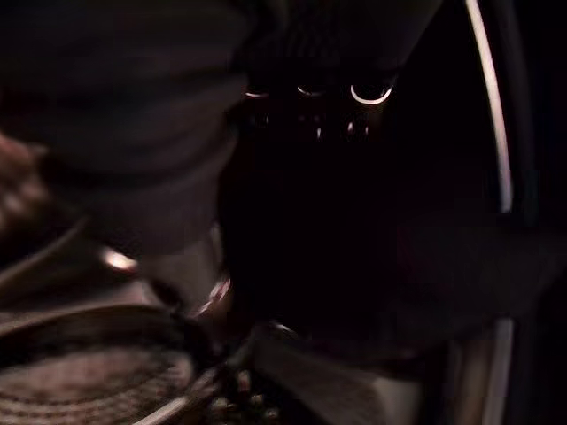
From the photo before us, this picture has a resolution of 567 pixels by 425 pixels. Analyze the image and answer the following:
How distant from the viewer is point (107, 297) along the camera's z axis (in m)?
0.095

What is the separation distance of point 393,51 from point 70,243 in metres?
0.120

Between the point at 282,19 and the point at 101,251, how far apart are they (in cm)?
9.0

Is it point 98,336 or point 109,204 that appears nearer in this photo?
point 109,204

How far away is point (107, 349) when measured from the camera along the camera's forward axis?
97 millimetres

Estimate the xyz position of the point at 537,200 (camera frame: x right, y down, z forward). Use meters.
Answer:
(0.127, -0.012, 0.132)

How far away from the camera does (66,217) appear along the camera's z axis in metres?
0.088

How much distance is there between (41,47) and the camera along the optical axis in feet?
0.128

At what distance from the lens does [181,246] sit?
0.280ft

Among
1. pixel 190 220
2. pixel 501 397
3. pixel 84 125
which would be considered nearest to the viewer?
pixel 84 125

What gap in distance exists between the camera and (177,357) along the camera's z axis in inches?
3.97

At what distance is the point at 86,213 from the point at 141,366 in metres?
0.060

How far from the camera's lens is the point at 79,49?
0.041 m

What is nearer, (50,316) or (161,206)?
(161,206)

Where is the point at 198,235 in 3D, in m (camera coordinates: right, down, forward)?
(-0.022, 0.003, 0.086)

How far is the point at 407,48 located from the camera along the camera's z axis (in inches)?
3.30

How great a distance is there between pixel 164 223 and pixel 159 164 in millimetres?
20

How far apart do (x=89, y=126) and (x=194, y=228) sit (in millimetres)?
38

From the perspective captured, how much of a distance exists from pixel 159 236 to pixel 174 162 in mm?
25

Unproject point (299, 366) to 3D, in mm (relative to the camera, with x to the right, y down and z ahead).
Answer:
(9, 45, 90)

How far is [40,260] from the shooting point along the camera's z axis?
9.3 centimetres

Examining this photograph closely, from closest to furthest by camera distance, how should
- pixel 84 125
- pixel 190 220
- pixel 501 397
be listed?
pixel 84 125 → pixel 190 220 → pixel 501 397
